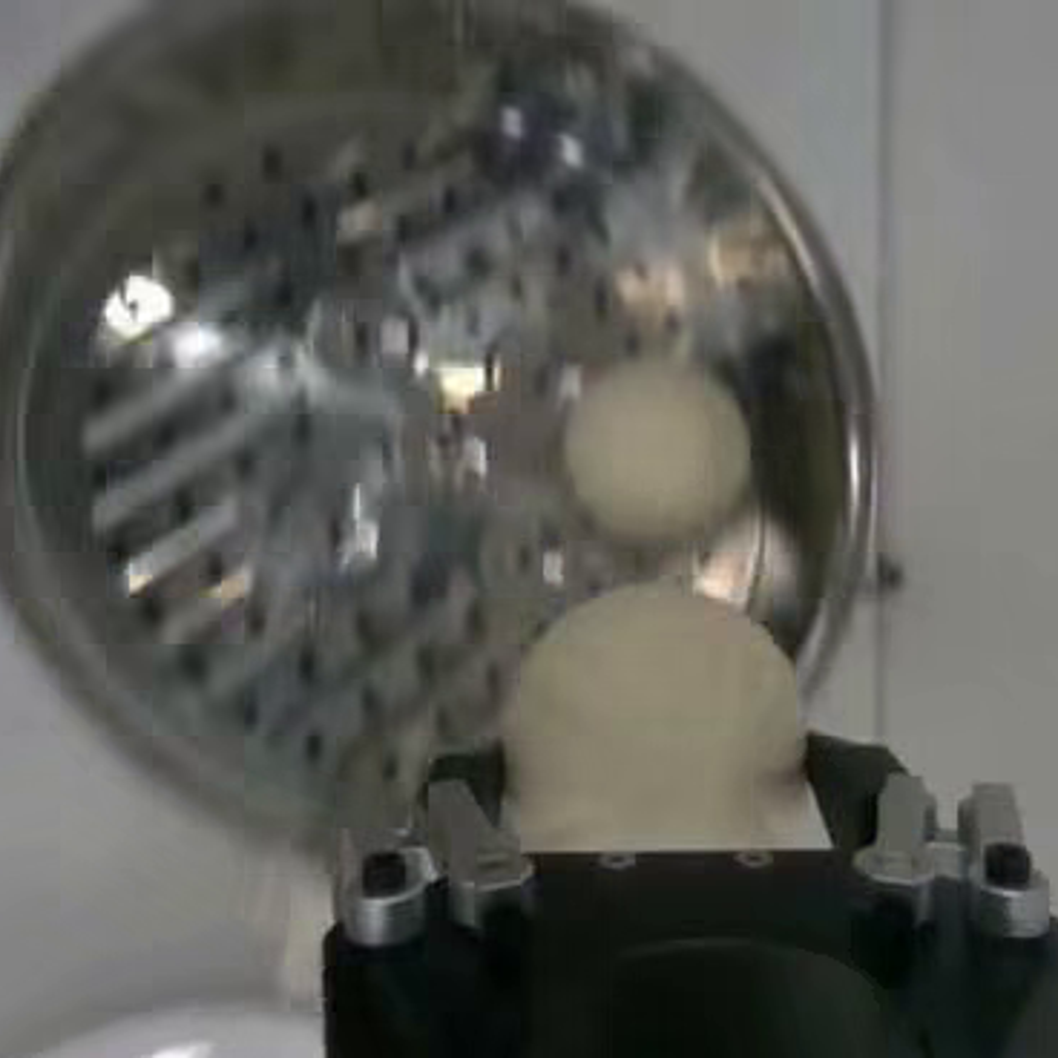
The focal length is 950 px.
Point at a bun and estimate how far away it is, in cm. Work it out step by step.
Position in the image: (659, 449)
Endpoints: (631, 363), (683, 537)
Span in pixels = √((683 − 631)² + (537 − 363)²) = 182 px
Physical span ≈ 7.2 cm
Depth = focal length × physical span / span in pixels = 950 × 7.2 / 182 = 37.6 cm
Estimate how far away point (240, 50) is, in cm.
31.3
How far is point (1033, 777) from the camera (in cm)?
49.7
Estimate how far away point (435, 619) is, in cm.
35.6
